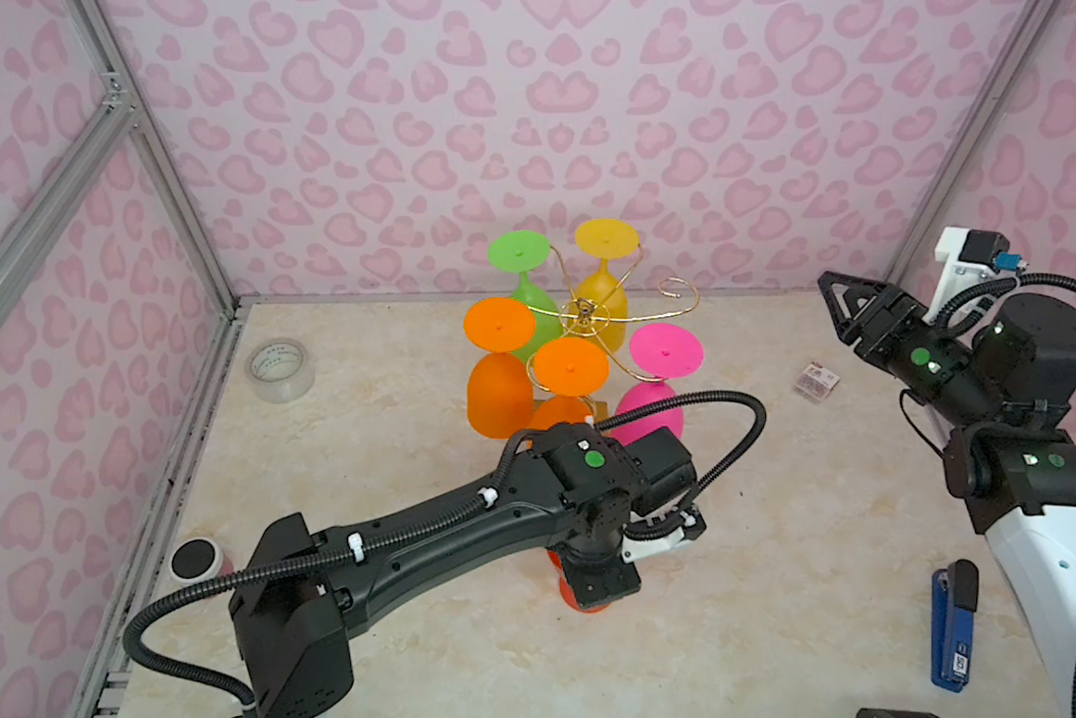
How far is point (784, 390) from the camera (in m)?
1.097
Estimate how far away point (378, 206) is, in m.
1.117
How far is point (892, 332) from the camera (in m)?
0.601
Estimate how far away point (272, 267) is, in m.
1.215
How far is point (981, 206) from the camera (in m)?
1.032
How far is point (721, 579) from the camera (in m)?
0.906
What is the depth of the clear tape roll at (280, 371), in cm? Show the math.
Physical span ≈ 11.4 cm
Edge pixels: (245, 371), (314, 371)
Apparent span = 314 − 245 = 69 px
Focal length ≈ 690 px
Distance from the camera = focal length × physical span / apparent span = 690 × 11.4 / 69 = 114.0 cm
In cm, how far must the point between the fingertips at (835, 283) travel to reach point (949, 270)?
10.9
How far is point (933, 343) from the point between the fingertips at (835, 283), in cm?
12.4
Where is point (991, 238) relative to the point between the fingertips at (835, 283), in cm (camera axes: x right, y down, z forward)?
8.2, -2.7, -11.1
